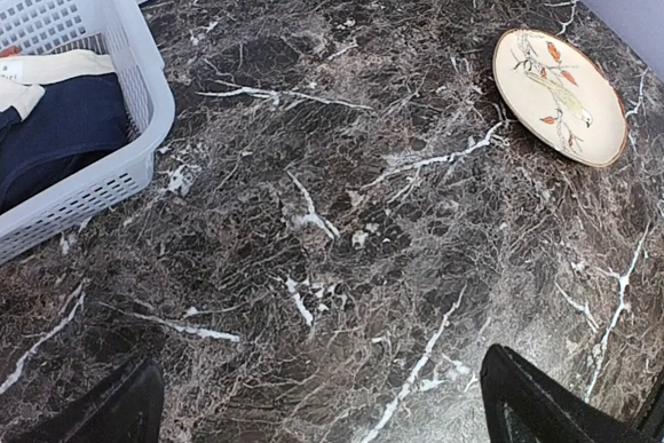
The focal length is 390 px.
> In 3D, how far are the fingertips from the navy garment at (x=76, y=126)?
12.0 in.
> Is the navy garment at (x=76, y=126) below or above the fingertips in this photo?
Above.
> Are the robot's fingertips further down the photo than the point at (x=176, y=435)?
No.
